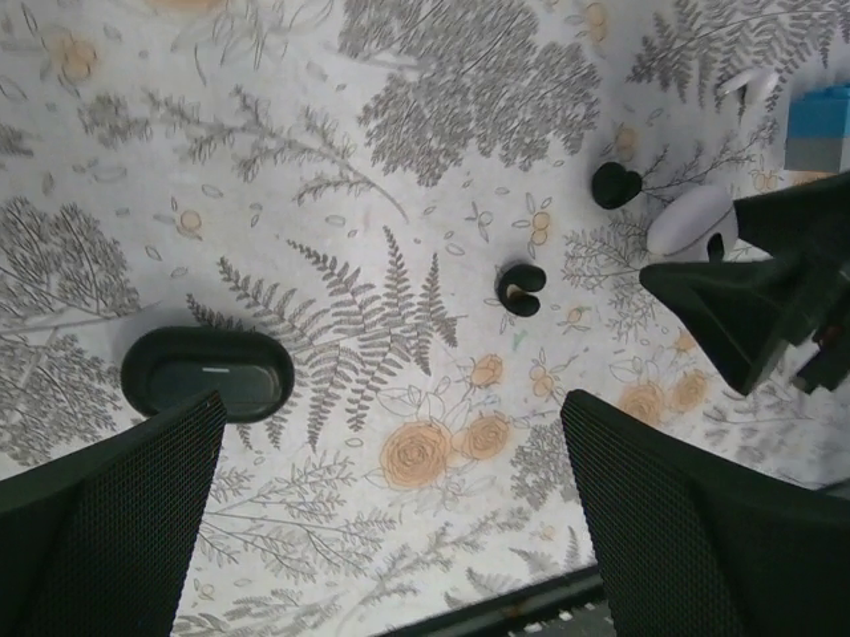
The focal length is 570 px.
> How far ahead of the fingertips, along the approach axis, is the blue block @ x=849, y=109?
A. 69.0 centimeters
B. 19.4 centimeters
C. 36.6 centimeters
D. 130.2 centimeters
B.
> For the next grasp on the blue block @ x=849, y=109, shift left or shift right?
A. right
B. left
A.
